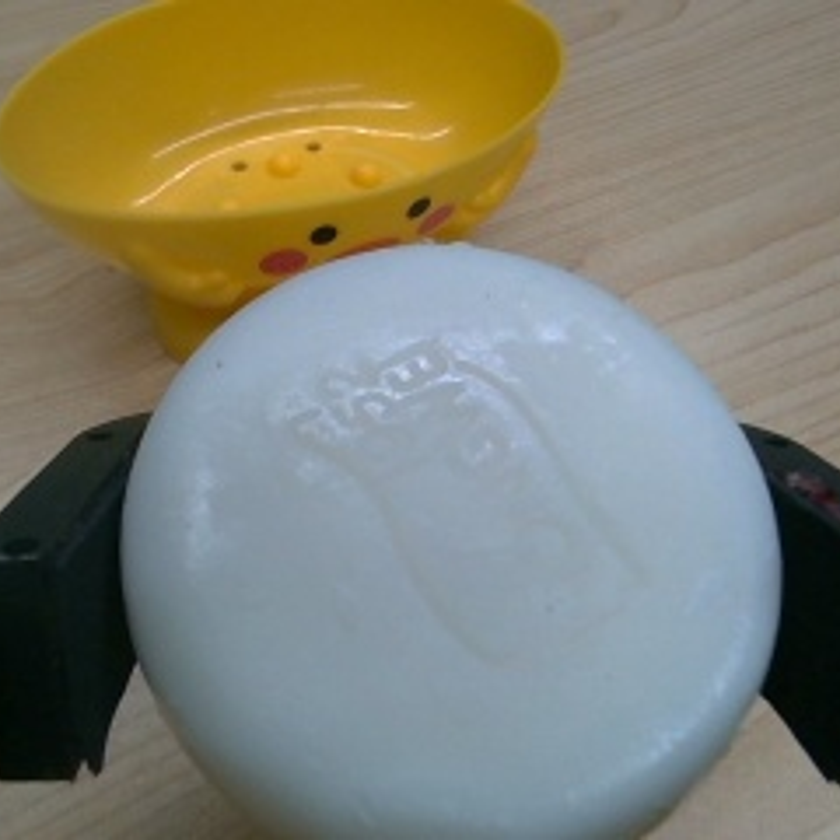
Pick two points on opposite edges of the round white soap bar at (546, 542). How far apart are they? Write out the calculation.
True span ≈ 6.1 cm
Endpoints: (124, 542), (775, 542)
Span in pixels = 775 − 124 = 651 px
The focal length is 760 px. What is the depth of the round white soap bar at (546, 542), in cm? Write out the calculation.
Distance = focal length × true span ÷ span in pixels = 760 × 6.1 ÷ 651 = 7.1 cm
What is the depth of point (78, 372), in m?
0.186
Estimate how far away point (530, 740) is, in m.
0.061
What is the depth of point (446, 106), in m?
0.195
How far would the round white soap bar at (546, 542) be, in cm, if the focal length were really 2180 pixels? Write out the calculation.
Distance = focal length × true span ÷ span in pixels = 2180 × 6.1 ÷ 651 = 20.4 cm
